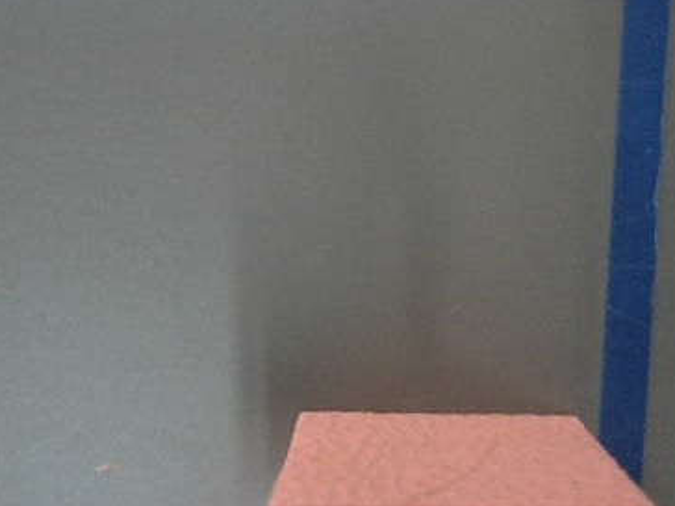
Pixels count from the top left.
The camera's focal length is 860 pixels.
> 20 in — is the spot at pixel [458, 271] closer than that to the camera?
yes
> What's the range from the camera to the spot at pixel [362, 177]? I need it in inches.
about 7.2 in
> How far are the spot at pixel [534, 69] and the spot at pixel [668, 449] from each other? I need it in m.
about 0.087 m
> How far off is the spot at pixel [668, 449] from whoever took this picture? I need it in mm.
about 185 mm
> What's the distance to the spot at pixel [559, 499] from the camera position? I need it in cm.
about 13.0 cm
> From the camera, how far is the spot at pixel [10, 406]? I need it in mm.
about 190 mm
